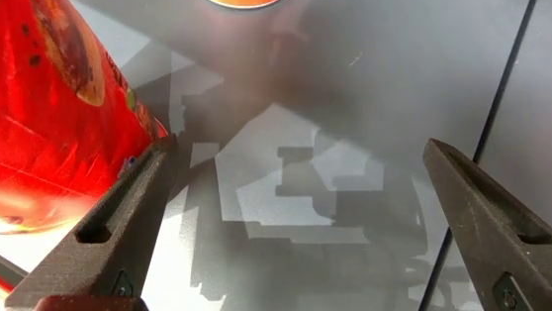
**Tell me the distance from the viewpoint to pixel [298, 150]. Answer in mm. Roughly is fine. Digits only.**
171

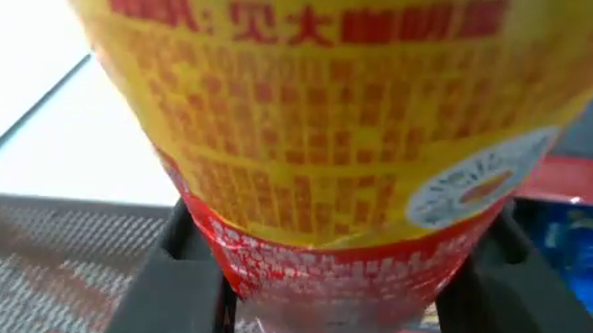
**Tell me the distance from the viewpoint to pixel [52, 225]. Answer in mm. Roughly is fine. Digits only.**
515

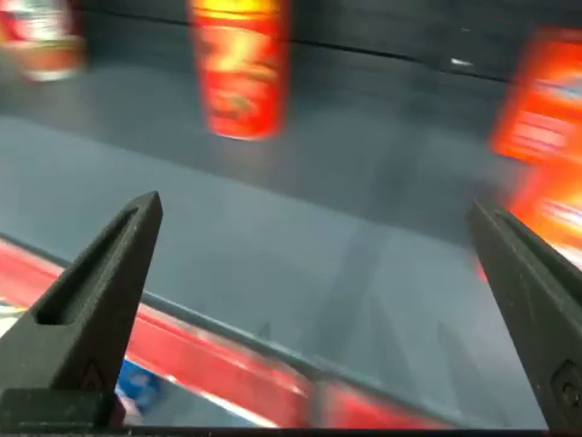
**Tell me the distance from the viewpoint to pixel [417, 148]. Answer in mm. Roughly is fine. Digits only.**
386

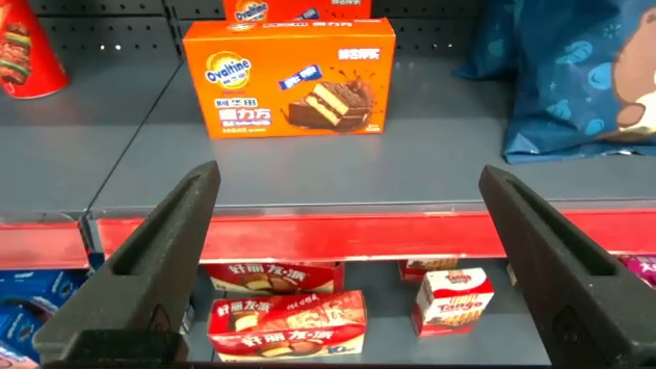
**Tell me the distance from the viewpoint to pixel [525, 37]. Answer in mm. Roughly is fine. Digits only.**
345

